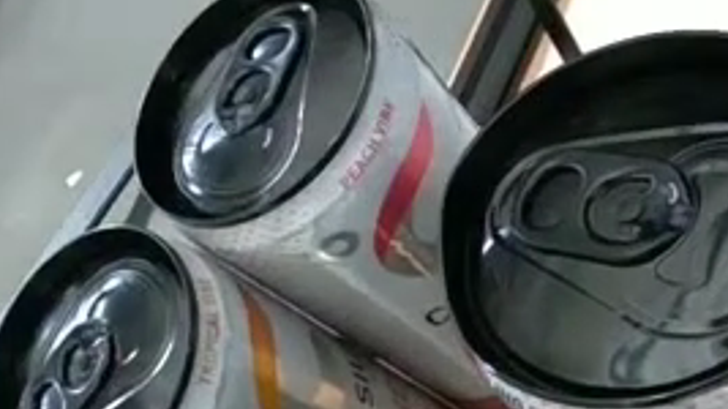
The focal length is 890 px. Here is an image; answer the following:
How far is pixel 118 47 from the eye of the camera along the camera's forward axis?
2.04m

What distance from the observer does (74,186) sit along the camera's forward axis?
1.89 metres

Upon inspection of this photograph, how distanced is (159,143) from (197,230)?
0.02 meters

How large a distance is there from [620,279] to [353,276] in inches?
2.35

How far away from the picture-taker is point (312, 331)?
0.578ft

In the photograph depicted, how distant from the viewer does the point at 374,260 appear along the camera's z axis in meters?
0.17

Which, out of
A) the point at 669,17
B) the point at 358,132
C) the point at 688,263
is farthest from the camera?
the point at 669,17

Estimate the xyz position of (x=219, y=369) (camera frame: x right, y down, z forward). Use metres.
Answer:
(-0.025, 0.028, 0.148)

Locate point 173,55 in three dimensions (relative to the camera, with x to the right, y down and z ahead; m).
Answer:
(-0.039, -0.030, 0.182)

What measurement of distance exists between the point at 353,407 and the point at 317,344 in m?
0.02

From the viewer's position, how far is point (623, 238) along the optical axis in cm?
12.1

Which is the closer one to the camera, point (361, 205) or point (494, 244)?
point (494, 244)

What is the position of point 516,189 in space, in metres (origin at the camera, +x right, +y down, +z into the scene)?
(0.022, -0.002, 0.132)

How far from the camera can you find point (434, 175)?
0.17 m

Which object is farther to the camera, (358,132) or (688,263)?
(358,132)

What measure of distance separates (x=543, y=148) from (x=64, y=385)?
9.5cm

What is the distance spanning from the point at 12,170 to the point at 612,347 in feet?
6.95

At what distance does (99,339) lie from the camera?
0.16 metres

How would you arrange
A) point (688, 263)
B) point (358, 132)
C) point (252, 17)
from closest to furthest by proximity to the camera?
point (688, 263) < point (358, 132) < point (252, 17)

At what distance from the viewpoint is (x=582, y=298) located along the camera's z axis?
0.12 m

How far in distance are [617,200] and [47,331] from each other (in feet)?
0.36

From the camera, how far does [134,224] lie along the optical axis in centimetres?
16.3

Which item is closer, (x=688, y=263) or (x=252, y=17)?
(x=688, y=263)
